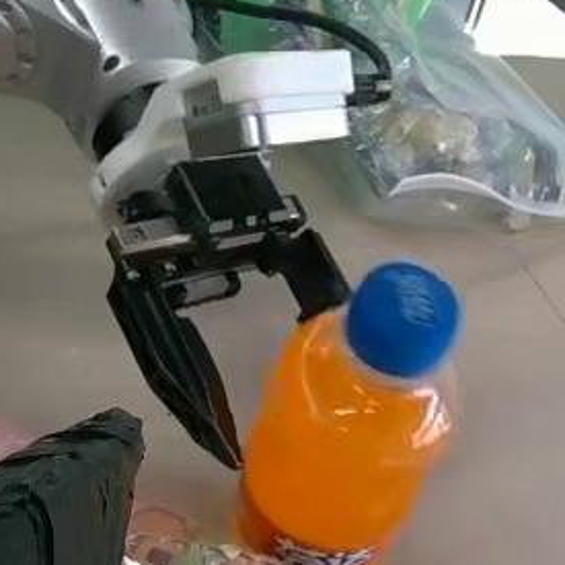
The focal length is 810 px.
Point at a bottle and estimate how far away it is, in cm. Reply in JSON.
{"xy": [356, 422], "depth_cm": 24.5}
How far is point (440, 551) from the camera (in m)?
0.326
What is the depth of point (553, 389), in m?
0.414
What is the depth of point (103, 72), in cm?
28.0
